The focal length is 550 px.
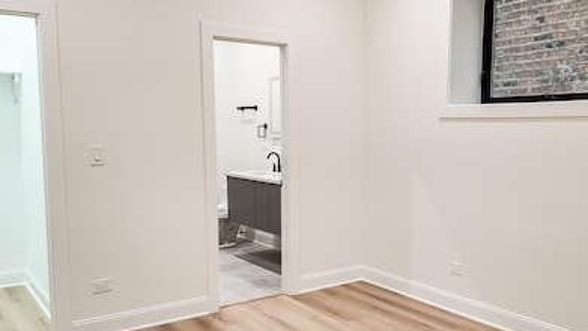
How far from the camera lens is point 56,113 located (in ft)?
11.1

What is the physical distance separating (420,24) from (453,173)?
1133 mm

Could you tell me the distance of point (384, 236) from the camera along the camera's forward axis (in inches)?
174

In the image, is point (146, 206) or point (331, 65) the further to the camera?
point (331, 65)

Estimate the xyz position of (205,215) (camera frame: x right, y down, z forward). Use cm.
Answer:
(-61, 35, 391)

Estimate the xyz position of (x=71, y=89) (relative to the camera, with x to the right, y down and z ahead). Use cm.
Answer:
(-131, -45, 341)

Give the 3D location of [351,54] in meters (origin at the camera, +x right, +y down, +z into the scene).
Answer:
(0.48, -0.91, 4.48)

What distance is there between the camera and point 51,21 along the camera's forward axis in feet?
10.9

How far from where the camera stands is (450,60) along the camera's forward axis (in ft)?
12.3

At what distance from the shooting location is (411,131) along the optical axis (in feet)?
13.5

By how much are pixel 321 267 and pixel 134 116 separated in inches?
74.1

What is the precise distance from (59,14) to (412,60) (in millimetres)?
2366

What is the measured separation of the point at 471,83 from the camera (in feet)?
12.7

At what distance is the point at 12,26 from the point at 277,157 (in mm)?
2645

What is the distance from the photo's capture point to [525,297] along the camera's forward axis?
332 cm

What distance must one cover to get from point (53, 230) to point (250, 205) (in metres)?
2.25

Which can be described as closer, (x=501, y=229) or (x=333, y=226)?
(x=501, y=229)

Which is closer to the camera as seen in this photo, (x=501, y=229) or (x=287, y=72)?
(x=501, y=229)

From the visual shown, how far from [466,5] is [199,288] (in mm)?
2761

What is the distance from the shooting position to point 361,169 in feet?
15.1

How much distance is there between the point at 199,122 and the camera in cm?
383
